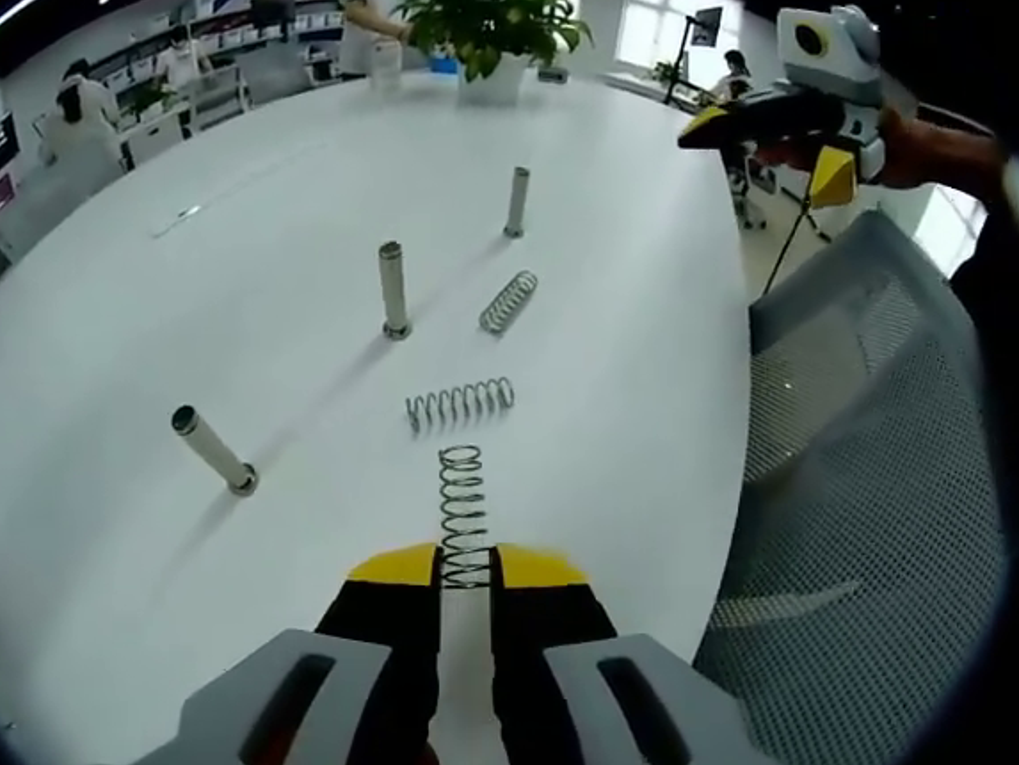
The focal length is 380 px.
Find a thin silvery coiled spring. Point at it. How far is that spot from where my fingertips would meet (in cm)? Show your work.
Where the fingertips would meet: at (483, 550), depth ≈ 11.6 cm
Thin silvery coiled spring: at (488, 397), depth ≈ 19.1 cm
Forward = object depth − fingertip depth = 19.1 − 11.6 = 7.5 cm
Right of the fingertips ≈ 0.4 cm
Down from the fingertips ≈ -4.7 cm
Distance = √(forward² + right² + down²) = √(7.5² + 0.4² + (-4.7)²) = 8.9 cm
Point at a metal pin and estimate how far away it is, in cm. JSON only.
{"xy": [239, 474], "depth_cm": 14.2}
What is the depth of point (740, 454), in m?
0.18
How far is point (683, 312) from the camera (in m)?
0.25
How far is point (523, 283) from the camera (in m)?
0.24
